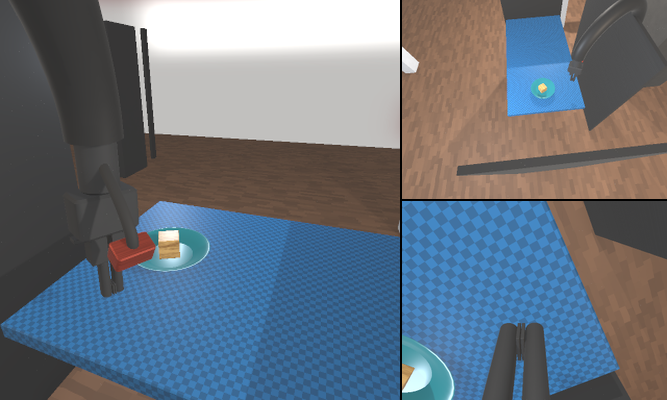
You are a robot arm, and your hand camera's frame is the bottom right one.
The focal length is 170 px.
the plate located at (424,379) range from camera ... 24.3 cm
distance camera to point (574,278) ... 18.8 cm
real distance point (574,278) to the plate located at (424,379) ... 24.8 cm
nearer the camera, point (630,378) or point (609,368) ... point (609,368)
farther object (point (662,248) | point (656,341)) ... point (656,341)
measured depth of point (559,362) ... 25.0 cm
